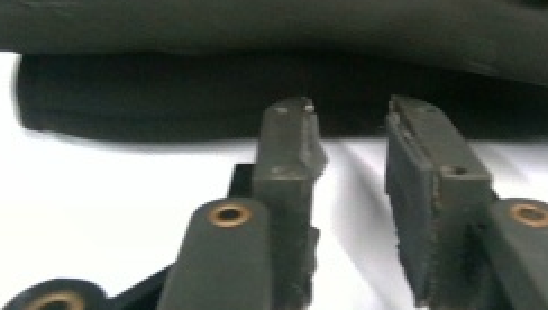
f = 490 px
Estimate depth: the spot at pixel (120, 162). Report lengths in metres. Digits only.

0.125

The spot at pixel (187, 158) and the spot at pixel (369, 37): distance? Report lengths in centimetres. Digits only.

5.4

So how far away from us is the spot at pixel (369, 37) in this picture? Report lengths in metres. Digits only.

0.095

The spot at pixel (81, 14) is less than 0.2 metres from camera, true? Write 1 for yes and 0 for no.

1

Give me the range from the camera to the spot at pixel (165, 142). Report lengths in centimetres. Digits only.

12.8

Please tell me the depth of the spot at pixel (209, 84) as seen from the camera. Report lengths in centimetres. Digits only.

11.9

